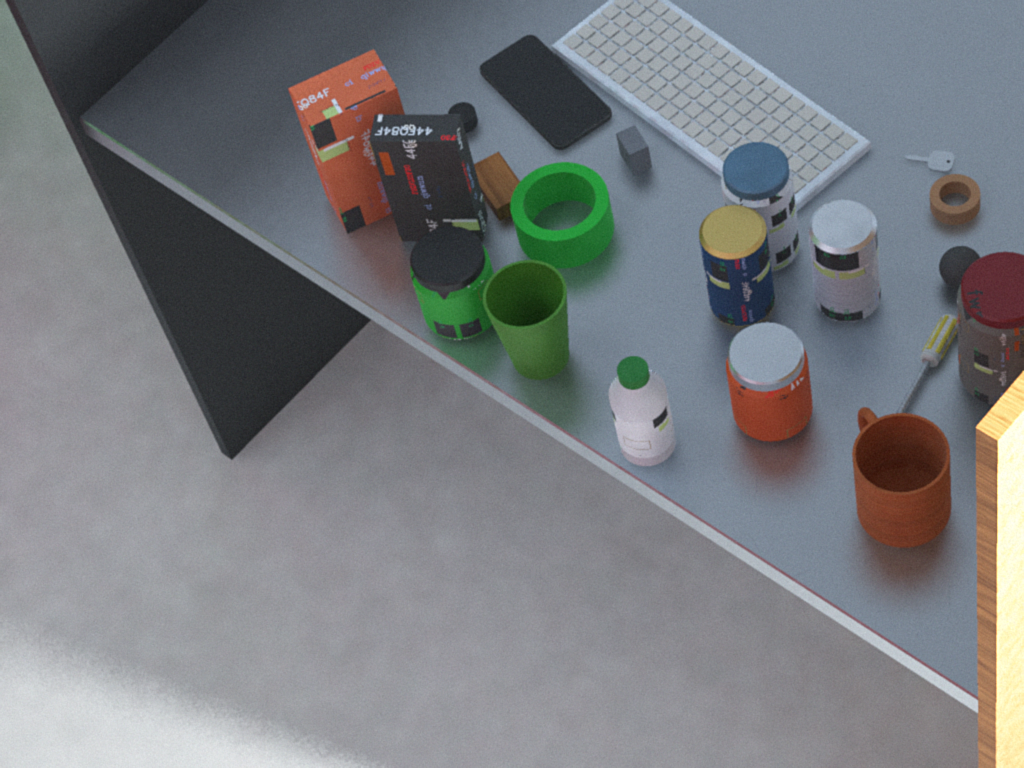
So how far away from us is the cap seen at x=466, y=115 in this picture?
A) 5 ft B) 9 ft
B
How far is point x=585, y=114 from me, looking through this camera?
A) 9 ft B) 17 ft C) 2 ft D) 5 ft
A
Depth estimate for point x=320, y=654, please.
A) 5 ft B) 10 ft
B
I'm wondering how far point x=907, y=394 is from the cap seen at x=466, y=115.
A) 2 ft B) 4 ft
A
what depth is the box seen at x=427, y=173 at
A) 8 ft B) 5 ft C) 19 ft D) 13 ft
A
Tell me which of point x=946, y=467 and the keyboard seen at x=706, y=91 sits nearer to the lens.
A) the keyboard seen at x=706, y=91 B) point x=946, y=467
B
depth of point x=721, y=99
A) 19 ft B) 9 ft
B
